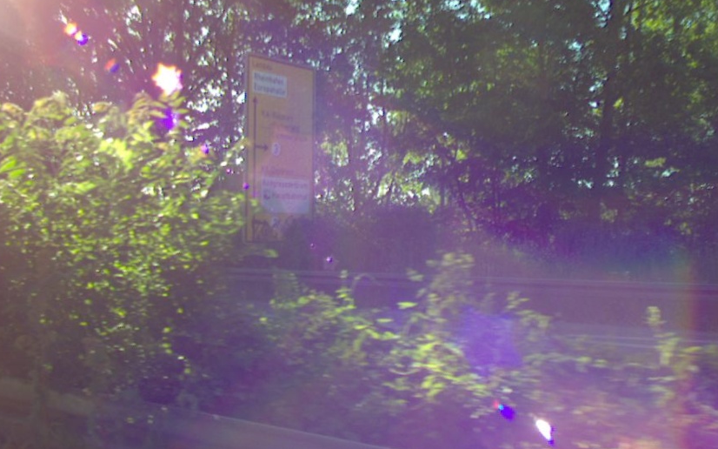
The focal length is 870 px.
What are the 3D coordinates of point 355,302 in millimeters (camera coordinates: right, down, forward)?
(-28, 368, 4246)

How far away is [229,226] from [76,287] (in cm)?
132

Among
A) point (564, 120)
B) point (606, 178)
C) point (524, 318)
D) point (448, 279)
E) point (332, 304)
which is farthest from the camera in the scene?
point (606, 178)

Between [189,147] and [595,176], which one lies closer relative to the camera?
[189,147]

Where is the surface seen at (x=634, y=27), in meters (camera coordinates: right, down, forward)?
(6.79, -4.75, 22.17)

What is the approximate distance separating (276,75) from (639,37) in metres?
9.67

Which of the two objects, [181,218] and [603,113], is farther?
[603,113]

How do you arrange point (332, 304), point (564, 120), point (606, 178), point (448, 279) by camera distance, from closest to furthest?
point (448, 279), point (332, 304), point (564, 120), point (606, 178)

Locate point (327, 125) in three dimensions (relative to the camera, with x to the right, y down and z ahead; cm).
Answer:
(-102, -291, 2638)

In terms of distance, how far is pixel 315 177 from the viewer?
2613cm

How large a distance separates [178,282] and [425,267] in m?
1.14

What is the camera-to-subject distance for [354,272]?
3.66 m

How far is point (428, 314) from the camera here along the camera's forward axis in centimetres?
395

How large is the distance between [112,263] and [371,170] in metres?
28.3

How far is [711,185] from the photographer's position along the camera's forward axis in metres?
25.4

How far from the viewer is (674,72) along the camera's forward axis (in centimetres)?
2080

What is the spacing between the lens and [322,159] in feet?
86.1

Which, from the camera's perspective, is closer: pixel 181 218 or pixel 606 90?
pixel 181 218

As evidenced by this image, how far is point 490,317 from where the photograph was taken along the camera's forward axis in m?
3.46

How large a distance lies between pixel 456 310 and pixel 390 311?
78 centimetres

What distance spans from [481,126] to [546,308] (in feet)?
72.5

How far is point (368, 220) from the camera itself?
75.4ft

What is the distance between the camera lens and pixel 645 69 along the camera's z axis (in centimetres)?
2125
